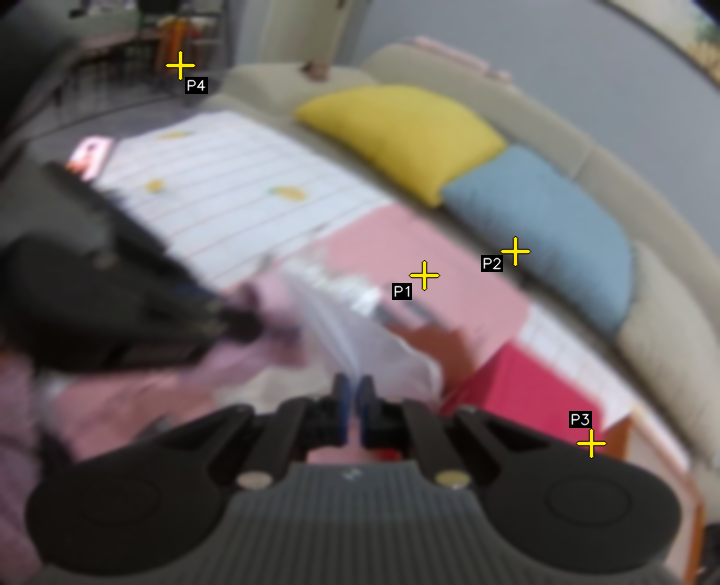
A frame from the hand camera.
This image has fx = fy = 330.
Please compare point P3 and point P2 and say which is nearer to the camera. point P3
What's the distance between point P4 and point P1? ~269.8 cm
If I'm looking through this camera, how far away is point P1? ~44.4 cm
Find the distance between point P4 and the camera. ~183.9 cm
